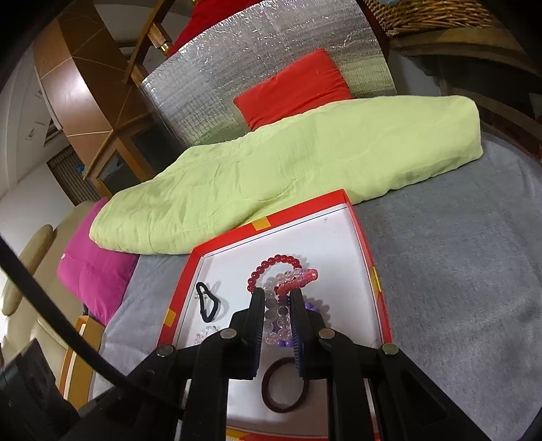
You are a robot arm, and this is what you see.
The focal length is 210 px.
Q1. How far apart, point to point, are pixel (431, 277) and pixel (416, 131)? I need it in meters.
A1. 0.195 m

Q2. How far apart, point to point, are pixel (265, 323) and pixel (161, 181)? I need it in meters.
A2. 0.540 m

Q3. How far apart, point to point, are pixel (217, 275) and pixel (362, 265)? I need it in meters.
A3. 0.203 m

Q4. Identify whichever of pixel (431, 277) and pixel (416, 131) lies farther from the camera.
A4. pixel (416, 131)

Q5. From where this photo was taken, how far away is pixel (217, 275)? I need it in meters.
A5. 0.299 m

